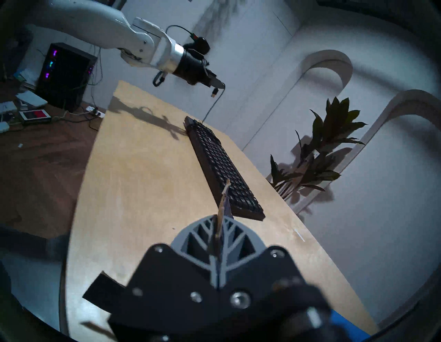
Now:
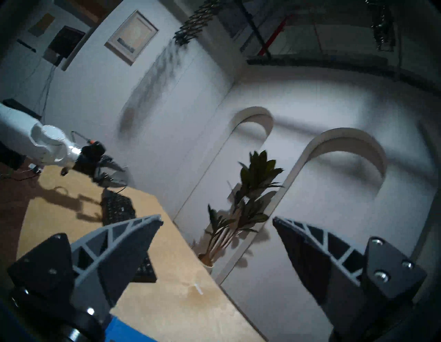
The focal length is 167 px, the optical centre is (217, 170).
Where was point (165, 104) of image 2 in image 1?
[227, 43]
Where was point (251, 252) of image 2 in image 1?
[310, 210]
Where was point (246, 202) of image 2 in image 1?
[315, 156]
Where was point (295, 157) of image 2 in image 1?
[377, 112]
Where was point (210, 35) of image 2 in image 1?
out of view
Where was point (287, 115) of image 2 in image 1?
[369, 64]
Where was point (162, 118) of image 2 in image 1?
[223, 59]
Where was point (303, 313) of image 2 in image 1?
[356, 280]
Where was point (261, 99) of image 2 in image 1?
[337, 42]
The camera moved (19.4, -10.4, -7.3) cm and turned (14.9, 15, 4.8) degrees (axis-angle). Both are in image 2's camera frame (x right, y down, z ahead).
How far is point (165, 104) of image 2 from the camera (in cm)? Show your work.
In image 1: (227, 43)
Lens distortion: too large to triangulate
Estimated depth ~ 233.3 cm
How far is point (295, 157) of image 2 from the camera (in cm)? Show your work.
In image 1: (377, 112)
Lens distortion: too large to triangulate
Estimated depth ~ 175.2 cm
